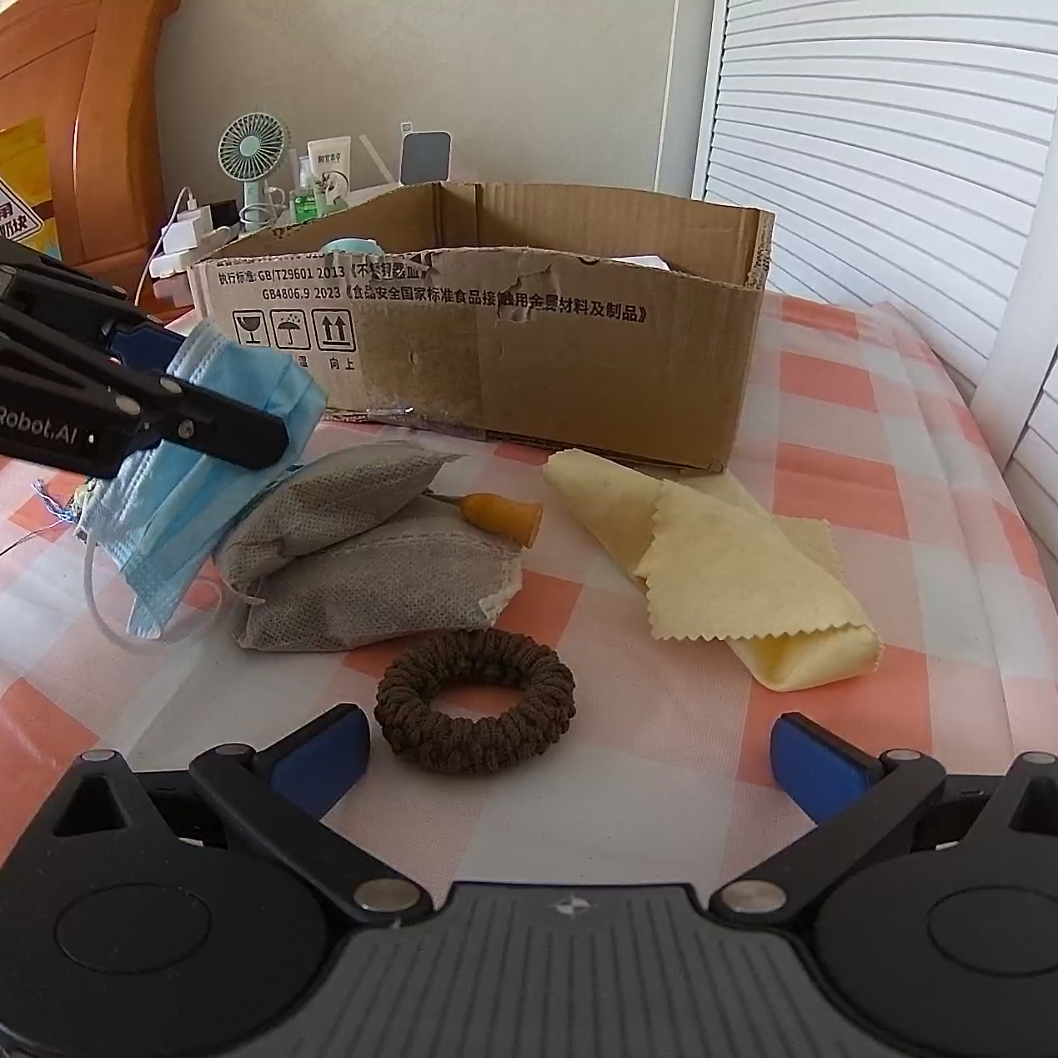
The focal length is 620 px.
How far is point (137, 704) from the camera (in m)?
0.147
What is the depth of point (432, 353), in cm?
22.6
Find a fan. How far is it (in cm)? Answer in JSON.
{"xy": [252, 144], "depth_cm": 60.4}
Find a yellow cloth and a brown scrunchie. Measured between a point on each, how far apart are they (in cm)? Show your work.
Yellow cloth: at (748, 577), depth ≈ 15.5 cm
Brown scrunchie: at (488, 656), depth ≈ 15.7 cm
Offset across the image ≈ 6.9 cm
Depth offset = 15.7 - 15.5 = 0.2 cm
Distance = sqrt(offset across the image^2 + depth offset^2) = sqrt(6.9^2 + 0.2^2) = 6.9 cm
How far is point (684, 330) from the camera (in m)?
0.193
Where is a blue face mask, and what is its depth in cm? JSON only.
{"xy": [159, 517], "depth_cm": 14.6}
